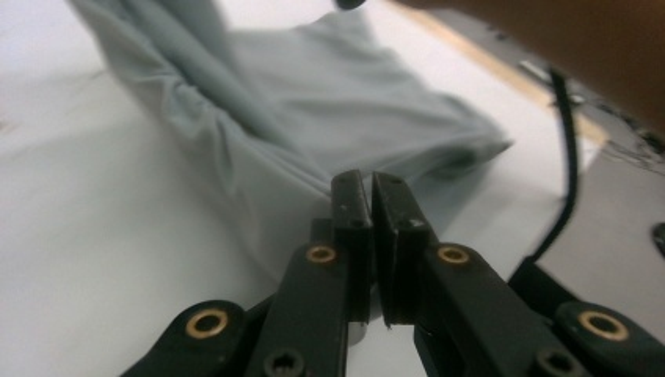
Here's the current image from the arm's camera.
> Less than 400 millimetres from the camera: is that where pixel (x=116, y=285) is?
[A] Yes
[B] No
A
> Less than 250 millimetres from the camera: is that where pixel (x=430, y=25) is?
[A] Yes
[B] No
B
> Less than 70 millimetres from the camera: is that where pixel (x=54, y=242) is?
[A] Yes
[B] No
B
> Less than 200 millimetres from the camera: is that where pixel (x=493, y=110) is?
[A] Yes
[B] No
B
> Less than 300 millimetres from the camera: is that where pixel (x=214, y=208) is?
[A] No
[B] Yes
B
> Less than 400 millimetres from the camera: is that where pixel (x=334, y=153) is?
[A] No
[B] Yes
B
